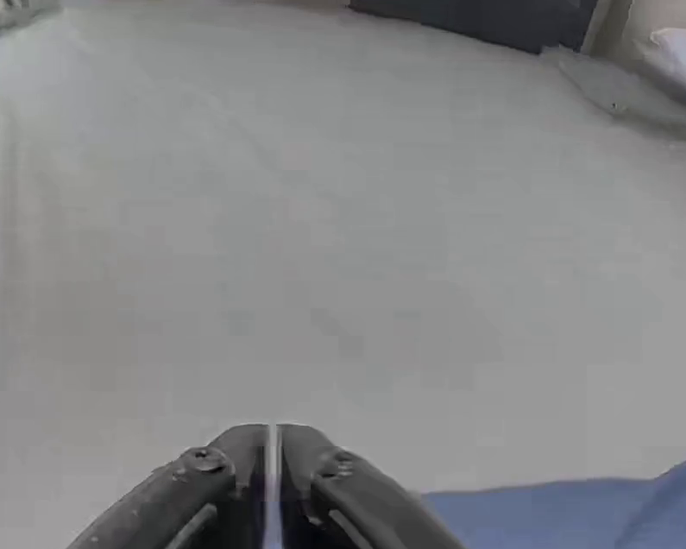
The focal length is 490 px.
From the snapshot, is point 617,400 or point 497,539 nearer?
point 497,539

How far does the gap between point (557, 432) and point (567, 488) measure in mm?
45

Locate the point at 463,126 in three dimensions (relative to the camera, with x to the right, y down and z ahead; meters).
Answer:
(0.174, -0.204, 0.659)

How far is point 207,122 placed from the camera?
0.52 m

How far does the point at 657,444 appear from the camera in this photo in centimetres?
31.5

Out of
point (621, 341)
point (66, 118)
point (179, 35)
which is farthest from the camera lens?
point (179, 35)

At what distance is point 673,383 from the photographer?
36.6cm

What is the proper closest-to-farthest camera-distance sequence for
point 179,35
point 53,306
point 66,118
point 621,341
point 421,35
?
point 53,306
point 621,341
point 66,118
point 179,35
point 421,35

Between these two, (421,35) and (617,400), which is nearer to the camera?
(617,400)

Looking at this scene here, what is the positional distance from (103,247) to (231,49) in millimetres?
510

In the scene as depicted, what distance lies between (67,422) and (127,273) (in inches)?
4.90

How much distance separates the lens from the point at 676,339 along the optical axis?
0.41m

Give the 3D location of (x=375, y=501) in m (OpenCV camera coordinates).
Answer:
(0.007, 0.040, 0.081)

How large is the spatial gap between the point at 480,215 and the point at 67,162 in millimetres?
412

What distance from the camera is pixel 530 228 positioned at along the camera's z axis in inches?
19.35

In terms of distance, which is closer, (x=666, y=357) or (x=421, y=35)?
(x=666, y=357)

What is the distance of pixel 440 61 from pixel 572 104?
0.29 m

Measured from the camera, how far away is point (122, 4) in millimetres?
844

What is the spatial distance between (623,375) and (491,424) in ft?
0.48

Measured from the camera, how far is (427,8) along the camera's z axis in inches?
95.88

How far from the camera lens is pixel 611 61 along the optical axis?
245.4cm

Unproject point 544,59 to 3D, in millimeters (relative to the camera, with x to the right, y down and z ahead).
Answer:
(534, -536, 1126)

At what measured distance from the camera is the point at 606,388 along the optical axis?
0.35 m
